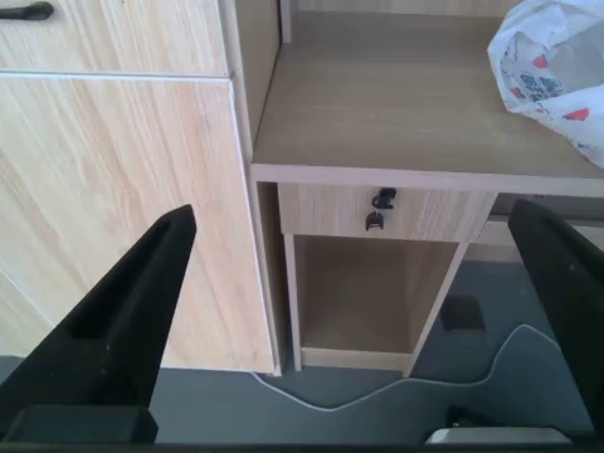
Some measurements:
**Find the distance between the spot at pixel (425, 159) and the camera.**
It's about 0.503m away.

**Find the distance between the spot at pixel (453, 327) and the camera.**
It's about 1.076m away.

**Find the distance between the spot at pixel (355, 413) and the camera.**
It's about 0.957m away.

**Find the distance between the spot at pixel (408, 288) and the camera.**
It's about 0.982m away.

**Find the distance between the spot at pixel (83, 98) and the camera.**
It's about 0.439m away.

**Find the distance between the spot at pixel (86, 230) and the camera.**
It's about 0.594m away.

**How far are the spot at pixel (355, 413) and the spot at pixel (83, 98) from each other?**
Just about 0.853m.

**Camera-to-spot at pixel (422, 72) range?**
I'd estimate 0.635m.

